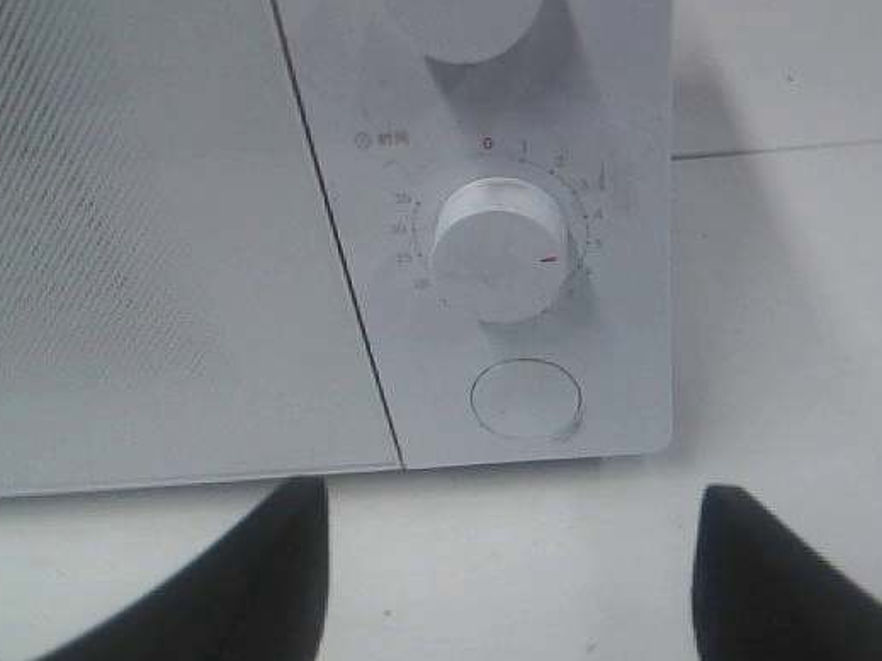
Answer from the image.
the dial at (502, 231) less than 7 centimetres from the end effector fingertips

no

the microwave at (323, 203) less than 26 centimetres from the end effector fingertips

yes

